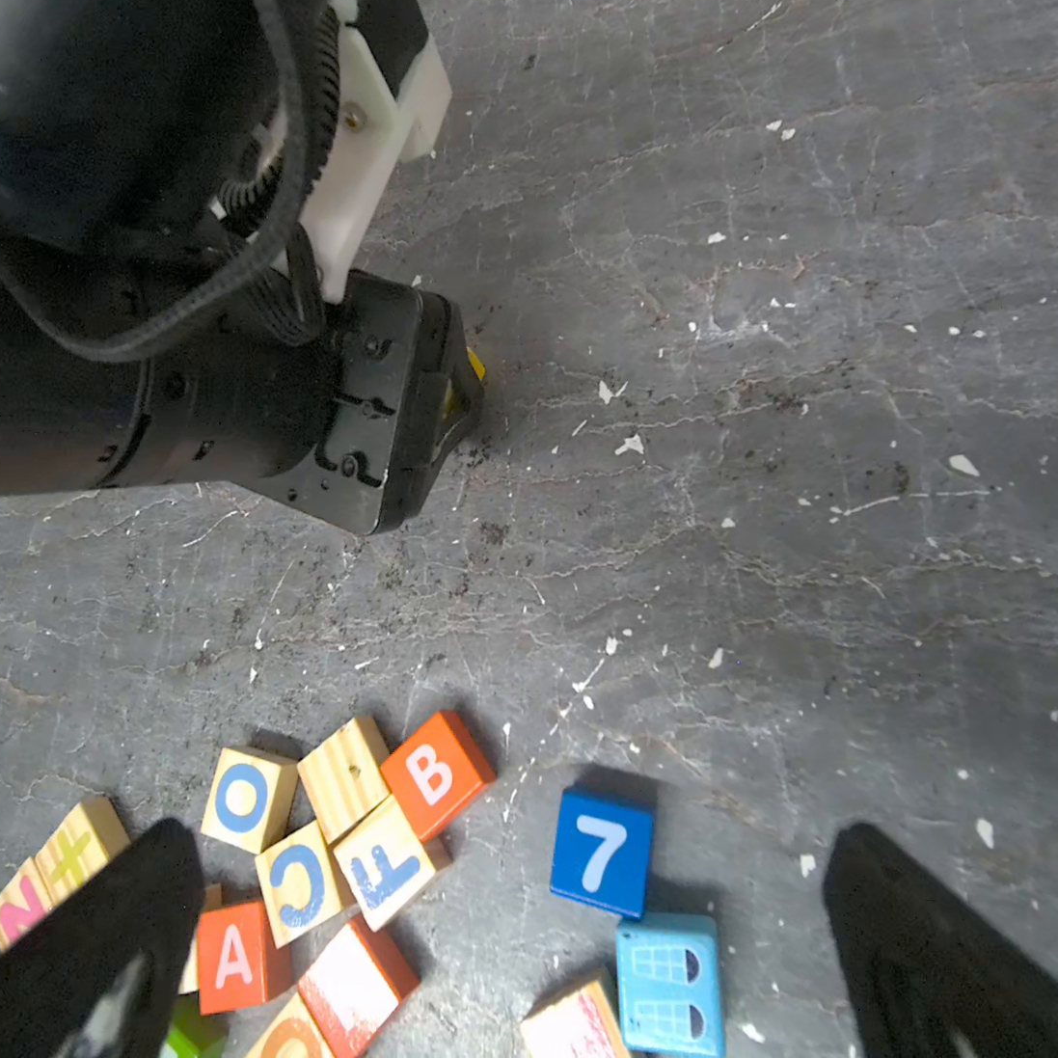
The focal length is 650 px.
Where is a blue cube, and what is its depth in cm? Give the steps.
Position in the image: (668, 988)
Opposite edges: (619, 989), (719, 983)
Size in pixels = sqrt((719 - 619)^2 + (989 - 983)^2) = 100 px
Actual size: about 2.9 cm
Depth = focal length * actual size / size in pixels = 650 * 2.9 / 100 = 18.9 cm
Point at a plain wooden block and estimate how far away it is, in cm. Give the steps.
Position in the image: (340, 771)
Opposite edges: (311, 805), (386, 748)
Size in pixels = sqrt((386 - 311)^2 + (805 - 748)^2) = 94 px
Actual size: about 3.4 cm
Depth = focal length * actual size / size in pixels = 650 * 3.4 / 94 = 23.5 cm
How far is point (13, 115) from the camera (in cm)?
8.1
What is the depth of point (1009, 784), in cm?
19.0
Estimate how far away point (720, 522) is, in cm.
23.7
